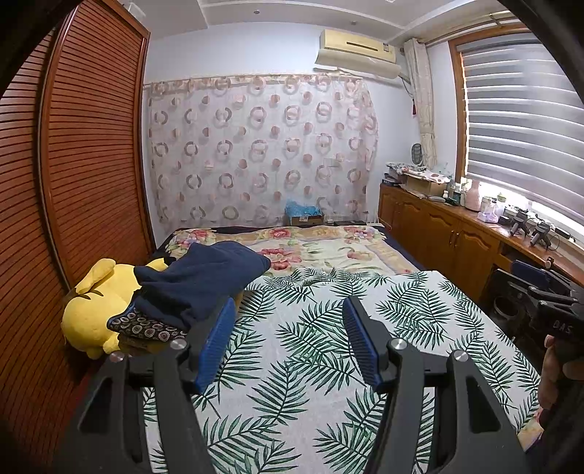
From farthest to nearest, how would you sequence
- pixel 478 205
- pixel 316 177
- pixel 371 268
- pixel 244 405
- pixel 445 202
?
1. pixel 316 177
2. pixel 445 202
3. pixel 478 205
4. pixel 371 268
5. pixel 244 405

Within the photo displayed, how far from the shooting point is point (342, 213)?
2.26 metres

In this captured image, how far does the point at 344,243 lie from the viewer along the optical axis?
1.37 m

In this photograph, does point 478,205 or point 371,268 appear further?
point 478,205

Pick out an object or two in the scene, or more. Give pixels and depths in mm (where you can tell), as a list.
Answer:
- dark patterned cloth (146, 325): 265 mm
- palm-leaf sheet (309, 345): 336 mm
- louvred wooden wardrobe (73, 164)
- yellow plush toy (95, 310)
- floral blanket (320, 248): 1314 mm
- folded navy garment (204, 280): 345 mm

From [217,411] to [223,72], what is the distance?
2319 mm

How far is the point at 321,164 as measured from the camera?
6.806 ft

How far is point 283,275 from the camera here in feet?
3.32

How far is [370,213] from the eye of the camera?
2353mm

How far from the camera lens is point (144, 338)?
25.0 centimetres

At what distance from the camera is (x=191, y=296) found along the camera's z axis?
29.5 cm

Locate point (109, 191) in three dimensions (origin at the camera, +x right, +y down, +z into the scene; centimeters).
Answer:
(-80.0, -22.6, 73.9)

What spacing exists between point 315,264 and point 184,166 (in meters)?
1.57

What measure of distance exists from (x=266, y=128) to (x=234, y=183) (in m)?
0.60

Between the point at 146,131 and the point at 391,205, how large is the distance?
2.55 metres

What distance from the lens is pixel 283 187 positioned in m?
2.11

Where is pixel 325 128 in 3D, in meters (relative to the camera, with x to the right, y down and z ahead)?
(0.337, -1.096, 1.939)
